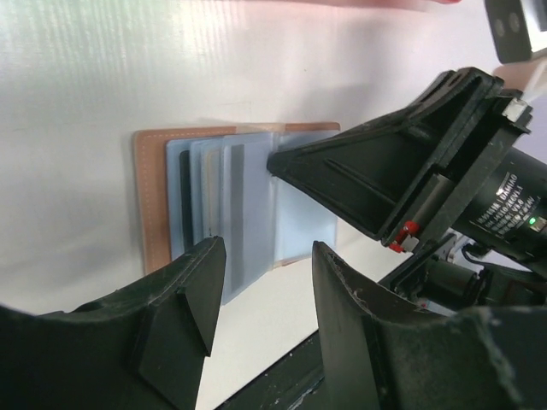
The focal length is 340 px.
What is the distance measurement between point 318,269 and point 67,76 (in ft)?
0.410

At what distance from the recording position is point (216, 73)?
0.585 feet

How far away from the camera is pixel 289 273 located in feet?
0.880

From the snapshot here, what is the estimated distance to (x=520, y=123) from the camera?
0.153m

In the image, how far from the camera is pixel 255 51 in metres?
0.191

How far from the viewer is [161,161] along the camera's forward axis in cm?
16.9

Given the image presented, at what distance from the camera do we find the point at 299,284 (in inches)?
11.09

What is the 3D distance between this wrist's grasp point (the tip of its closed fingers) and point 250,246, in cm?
7.1

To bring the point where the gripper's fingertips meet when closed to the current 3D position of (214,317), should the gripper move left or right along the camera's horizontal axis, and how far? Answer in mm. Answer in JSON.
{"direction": "left", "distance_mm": 19}

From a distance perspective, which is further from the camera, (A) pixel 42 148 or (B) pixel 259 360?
(B) pixel 259 360

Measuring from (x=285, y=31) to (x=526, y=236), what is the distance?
7.10 inches

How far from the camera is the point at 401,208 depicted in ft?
0.607

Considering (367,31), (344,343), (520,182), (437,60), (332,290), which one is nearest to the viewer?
(344,343)

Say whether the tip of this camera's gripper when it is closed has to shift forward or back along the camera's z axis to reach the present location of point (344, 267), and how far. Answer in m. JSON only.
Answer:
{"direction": "back", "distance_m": 0.043}

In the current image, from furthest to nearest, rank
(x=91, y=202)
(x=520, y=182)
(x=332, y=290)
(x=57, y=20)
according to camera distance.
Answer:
(x=520, y=182) > (x=91, y=202) > (x=57, y=20) > (x=332, y=290)

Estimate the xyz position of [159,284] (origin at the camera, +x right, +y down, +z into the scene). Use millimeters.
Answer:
(-32, 21, 92)

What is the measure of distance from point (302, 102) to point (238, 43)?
0.062m

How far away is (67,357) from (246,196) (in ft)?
0.536

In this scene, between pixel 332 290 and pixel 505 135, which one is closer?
pixel 332 290

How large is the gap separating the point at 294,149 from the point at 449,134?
0.086 m

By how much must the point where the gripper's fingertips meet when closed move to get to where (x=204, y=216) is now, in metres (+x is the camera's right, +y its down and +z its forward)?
(-0.036, -0.012, 0.039)

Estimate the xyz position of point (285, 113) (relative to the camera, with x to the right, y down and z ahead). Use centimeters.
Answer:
(0.5, -6.2, 21.9)

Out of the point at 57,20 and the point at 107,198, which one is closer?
the point at 57,20

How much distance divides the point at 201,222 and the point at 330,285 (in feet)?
0.366

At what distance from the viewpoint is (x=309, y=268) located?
11.26 inches

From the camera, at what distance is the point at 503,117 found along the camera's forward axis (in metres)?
0.157

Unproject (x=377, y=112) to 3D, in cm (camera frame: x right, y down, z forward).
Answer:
(8.8, -8.5, 29.5)
